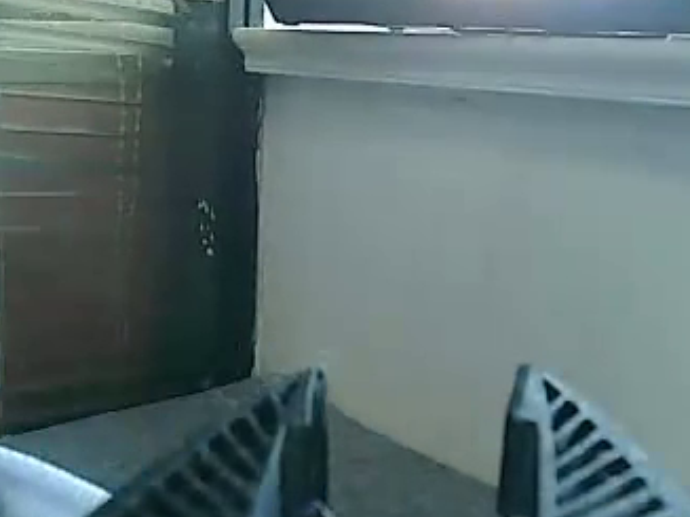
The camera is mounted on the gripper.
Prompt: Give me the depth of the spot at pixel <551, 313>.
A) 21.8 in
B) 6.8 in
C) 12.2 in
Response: A) 21.8 in

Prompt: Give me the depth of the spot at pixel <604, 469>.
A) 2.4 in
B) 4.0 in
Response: B) 4.0 in

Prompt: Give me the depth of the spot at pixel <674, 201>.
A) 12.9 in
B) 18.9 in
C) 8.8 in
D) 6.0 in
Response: B) 18.9 in

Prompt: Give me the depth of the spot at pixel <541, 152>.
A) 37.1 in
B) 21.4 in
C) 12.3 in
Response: B) 21.4 in

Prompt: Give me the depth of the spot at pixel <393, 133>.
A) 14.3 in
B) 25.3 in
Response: B) 25.3 in

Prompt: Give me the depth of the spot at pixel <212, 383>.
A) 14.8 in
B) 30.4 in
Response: B) 30.4 in

